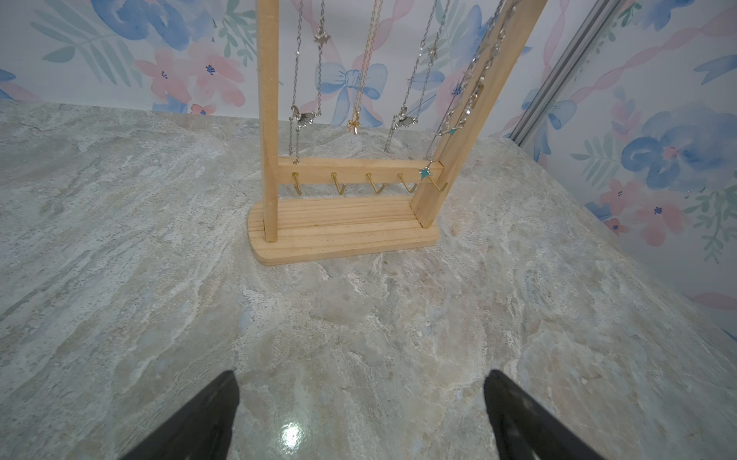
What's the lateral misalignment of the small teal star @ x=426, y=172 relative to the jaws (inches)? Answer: Right 3.0 in.
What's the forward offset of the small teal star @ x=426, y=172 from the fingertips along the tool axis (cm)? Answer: About 24.4 cm.
